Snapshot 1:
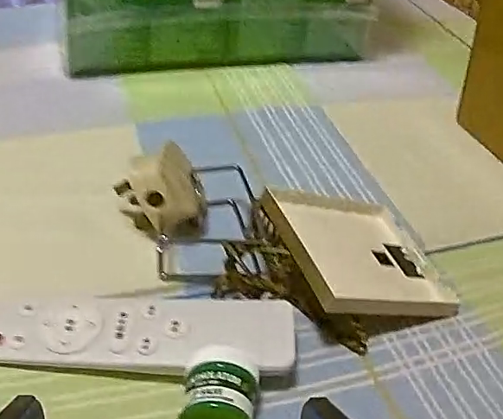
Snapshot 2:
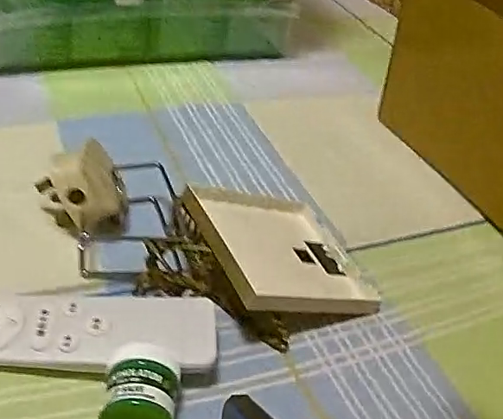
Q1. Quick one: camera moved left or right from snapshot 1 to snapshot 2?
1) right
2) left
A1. 1) right

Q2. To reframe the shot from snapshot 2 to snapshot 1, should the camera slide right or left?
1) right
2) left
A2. 2) left

